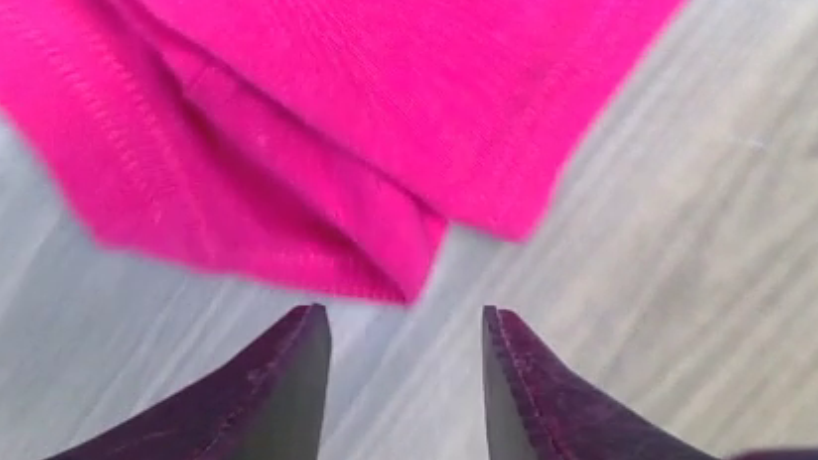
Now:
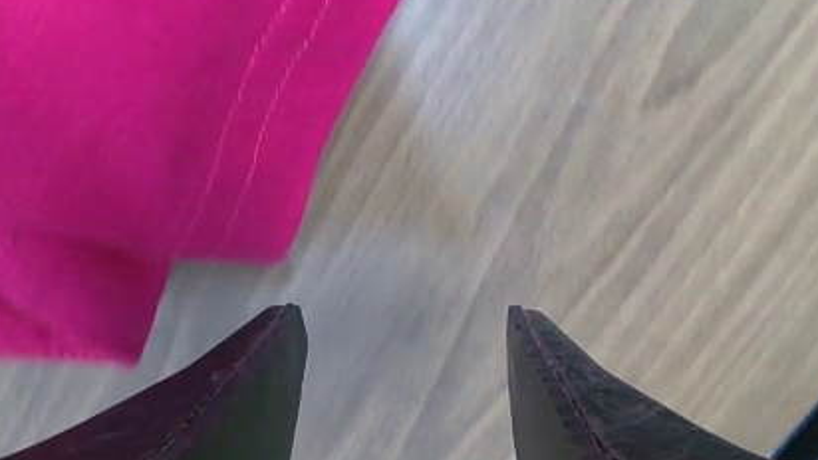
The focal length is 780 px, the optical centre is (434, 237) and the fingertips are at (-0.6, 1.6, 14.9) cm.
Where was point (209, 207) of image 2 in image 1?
[489, 188]
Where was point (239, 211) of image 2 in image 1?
[504, 194]
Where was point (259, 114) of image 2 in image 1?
[541, 119]
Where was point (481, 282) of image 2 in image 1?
[658, 285]
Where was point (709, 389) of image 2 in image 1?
out of view
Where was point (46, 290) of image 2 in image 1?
[389, 237]
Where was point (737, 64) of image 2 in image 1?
out of view
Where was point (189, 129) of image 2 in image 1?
[499, 123]
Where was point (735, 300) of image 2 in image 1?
out of view
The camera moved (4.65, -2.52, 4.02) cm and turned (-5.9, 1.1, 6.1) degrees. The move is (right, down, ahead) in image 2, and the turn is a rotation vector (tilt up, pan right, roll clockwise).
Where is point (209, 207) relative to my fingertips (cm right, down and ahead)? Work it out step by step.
Same point in image 1: (489, 188)
Lens distortion: small
Without the rotation = (489, 188) rotated by (5.9, -1.1, -6.1) degrees = (465, 102)
Disparity in x = 465 − 209 = 256 px
Pixels from centre = 465 − 434 = 31 px
Depth = (focal length × move right − pixels from centre × move ahead) ÷ disparity = (780 × 4.65 − 31 × 4.02) ÷ 256 = (3627 − 124.62) ÷ 256 = 3502.38 ÷ 256 = 13.7 cm
Right of the camera = (x − centre x) × depth ÷ focal length = (209 − 434) × 13.7 ÷ 780 = -4.0 cm
Down from the camera = (y − centre y) × depth ÷ focal length = (207 − 237) × 13.7 ÷ 780 = -0.5 cm
From the fingertips = (right, down, depth) − fingertips = (-4.0, -0.5, 13.7) − (-0.6, 1.6, 14.9) = (-3.4, -2.1, -1.2) cm
If I closed now, would that point be between the fingertips? no
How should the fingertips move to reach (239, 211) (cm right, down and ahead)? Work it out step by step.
Same point in image 1: (504, 194)
Lens distortion: small
Without the rotation = (504, 194) rotated by (5.9, -1.1, -6.1) degrees = (480, 106)
Disparity in x = 480 − 239 = 241 px
Pixels from centre = 480 − 434 = 46 px
Depth = (focal length × move right − pixels from centre × move ahead) ÷ disparity = (780 × 4.65 − 46 × 4.02) ÷ 241 = (3627 − 184.92) ÷ 241 = 3442.08 ÷ 241 = 14.3 cm
Right of the camera = (x − centre x) × depth ÷ focal length = (239 − 434) × 14.3 ÷ 780 = -3.6 cm
Down from the camera = (y − centre y) × depth ÷ focal length = (211 − 237) × 14.3 ÷ 780 = -0.5 cm
From the fingertips = (right, down, depth) − fingertips = (-3.6, -0.5, 14.3) − (-0.6, 1.6, 14.9) = (-3.0, -2.1, -0.6) cm
If I closed now, would that point be between the fingertips? no
